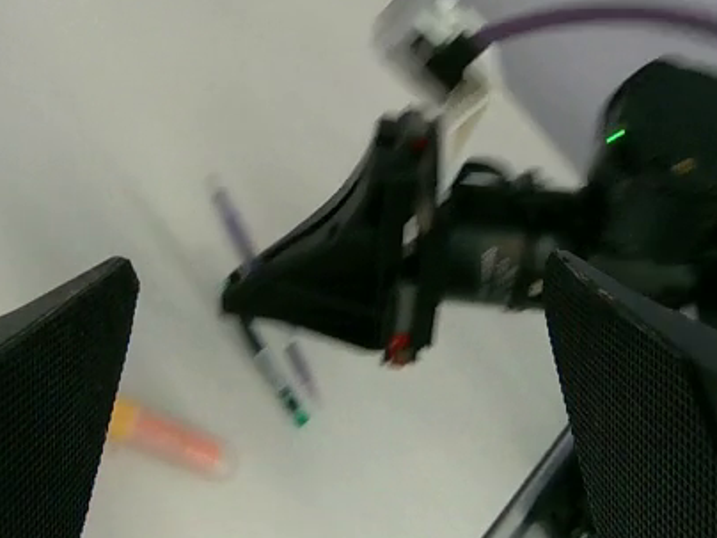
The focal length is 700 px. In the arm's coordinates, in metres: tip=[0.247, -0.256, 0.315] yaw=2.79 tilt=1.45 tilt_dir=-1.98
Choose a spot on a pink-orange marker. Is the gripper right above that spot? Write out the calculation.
Pink-orange marker: pixel (137, 427)
Spot straight below the gripper: (98, 485)
Error right in the image ≈ 0.016 m
Error up in the image ≈ 0.032 m
Image right, in the arm's axes = (cos(yaw), sin(yaw)) = (cos(2.79), sin(2.79)) = (-0.939, 0.344)
Image up, in the arm's axes = (-sin(yaw), cos(yaw)) = (-0.344, -0.939)
Move = error right · image right + error up · image up = 0.016 · (-0.939, 0.344) + 0.032 · (-0.344, -0.939) = (-0.026, -0.025) m
New position = tip + move = (0.247, -0.256) + (-0.026, -0.025) = (0.221, -0.281) m
Distance to move = √((-0.026)² + (-0.025)²) = 0.036 m
Lined up (within 0.02 m)? 0.036 ≥ 0.02, so no
